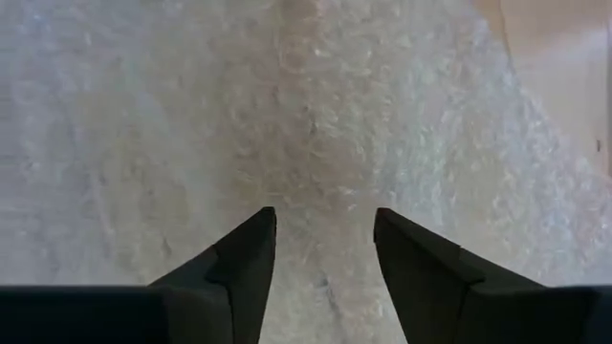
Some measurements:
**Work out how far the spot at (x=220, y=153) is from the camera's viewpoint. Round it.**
0.12 m

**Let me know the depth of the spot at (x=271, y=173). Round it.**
0.12 m

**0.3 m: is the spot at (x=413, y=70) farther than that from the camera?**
no

